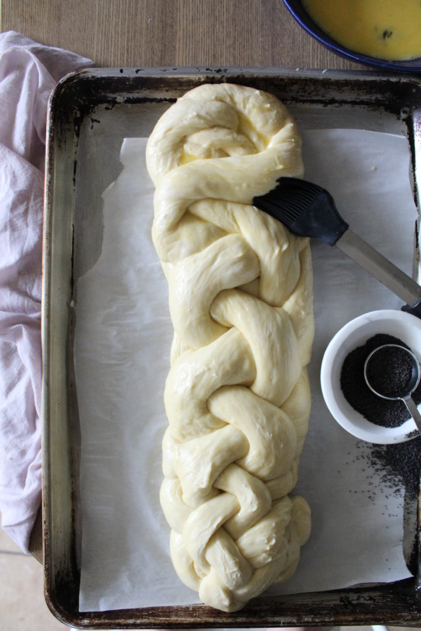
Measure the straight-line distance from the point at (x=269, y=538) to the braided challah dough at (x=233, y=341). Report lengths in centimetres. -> 14.6
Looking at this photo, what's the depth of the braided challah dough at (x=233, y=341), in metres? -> 0.599
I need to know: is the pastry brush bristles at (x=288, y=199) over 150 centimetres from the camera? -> No
